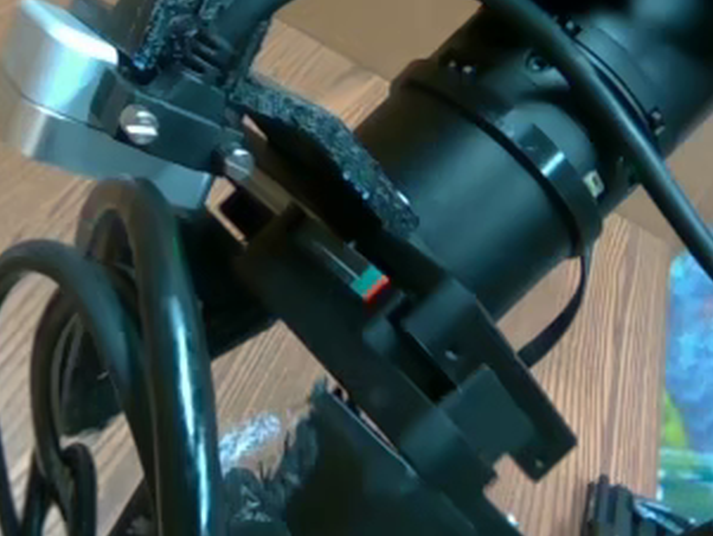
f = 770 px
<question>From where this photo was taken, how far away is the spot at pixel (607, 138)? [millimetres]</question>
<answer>Roughly 178 millimetres</answer>
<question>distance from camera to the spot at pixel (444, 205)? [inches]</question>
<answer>Roughly 6.7 inches</answer>
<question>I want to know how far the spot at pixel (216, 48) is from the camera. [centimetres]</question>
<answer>Roughly 13.1 centimetres</answer>
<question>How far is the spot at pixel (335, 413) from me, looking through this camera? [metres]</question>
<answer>Roughly 0.135 metres</answer>
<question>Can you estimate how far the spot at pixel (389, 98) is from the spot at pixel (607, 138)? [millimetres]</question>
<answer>Roughly 49 millimetres</answer>
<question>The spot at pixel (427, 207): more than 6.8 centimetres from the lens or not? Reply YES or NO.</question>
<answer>YES</answer>
